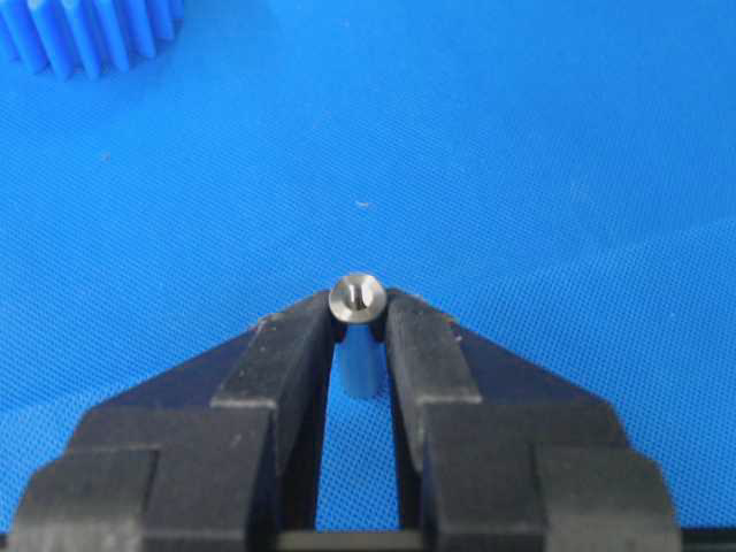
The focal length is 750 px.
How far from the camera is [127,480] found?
0.081 metres

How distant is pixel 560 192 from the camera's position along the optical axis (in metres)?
0.222

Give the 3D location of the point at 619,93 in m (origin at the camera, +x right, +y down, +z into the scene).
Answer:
(0.084, -0.063, 0.244)

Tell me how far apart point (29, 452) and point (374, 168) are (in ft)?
0.394

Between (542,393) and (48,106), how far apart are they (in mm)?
187

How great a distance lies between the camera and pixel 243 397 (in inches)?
3.99

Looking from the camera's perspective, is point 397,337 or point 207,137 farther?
point 207,137

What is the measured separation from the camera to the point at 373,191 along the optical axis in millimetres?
219

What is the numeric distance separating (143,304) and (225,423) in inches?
4.38

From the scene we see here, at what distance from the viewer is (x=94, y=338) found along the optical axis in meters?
0.191

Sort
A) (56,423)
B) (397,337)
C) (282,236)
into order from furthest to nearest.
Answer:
(282,236) > (56,423) > (397,337)

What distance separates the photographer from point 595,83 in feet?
0.805

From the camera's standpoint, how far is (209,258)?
0.204 metres

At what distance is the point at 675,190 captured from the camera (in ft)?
0.739

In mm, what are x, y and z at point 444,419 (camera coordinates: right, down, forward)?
(10, 17, 95)

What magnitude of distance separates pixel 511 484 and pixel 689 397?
131 millimetres

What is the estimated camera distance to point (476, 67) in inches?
9.67

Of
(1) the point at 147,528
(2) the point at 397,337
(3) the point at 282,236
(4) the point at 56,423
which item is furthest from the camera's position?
(3) the point at 282,236

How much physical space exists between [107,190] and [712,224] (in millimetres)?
176

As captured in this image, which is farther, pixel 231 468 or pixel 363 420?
pixel 363 420

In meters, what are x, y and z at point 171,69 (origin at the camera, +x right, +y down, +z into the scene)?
(-0.061, -0.069, 0.237)

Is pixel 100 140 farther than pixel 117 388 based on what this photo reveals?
Yes

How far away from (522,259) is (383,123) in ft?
0.202
